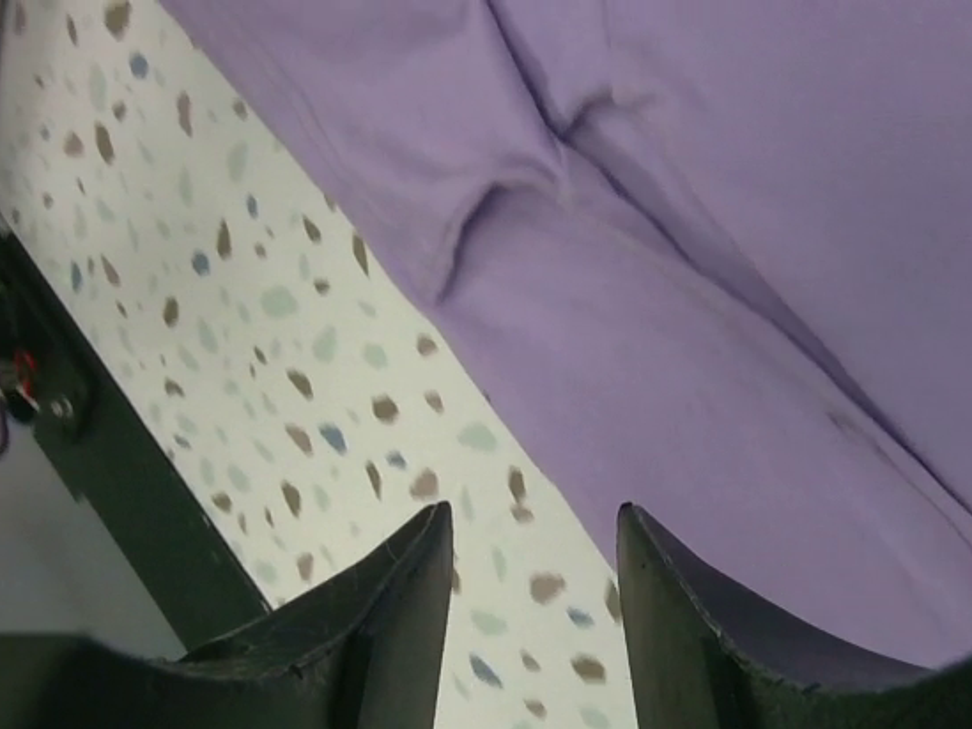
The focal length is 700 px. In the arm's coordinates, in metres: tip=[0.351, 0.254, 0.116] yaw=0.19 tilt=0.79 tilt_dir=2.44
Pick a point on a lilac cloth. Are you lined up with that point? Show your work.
Lilac cloth: at (583, 177)
Spot straight below the gripper: (702, 413)
Error right in the image ≈ -0.044 m
Error up in the image ≈ 0.076 m
Image right, in the arm's axes = (cos(yaw), sin(yaw)) = (cos(0.19), sin(0.19)) = (0.982, 0.189)
Image up, in the arm's axes = (-sin(yaw), cos(yaw)) = (-0.189, 0.982)
Move = error right × image right + error up × image up = -0.044 × (0.982, 0.189) + 0.076 × (-0.189, 0.982) = (-0.058, 0.066) m
Goal = tip + move = (0.351, 0.254) + (-0.058, 0.066) = (0.293, 0.320) m
Length of the move = √((-0.058)² + 0.066²) = 0.088 m
Lined up (within 0.02 m)? 0.088 ≥ 0.02, so no
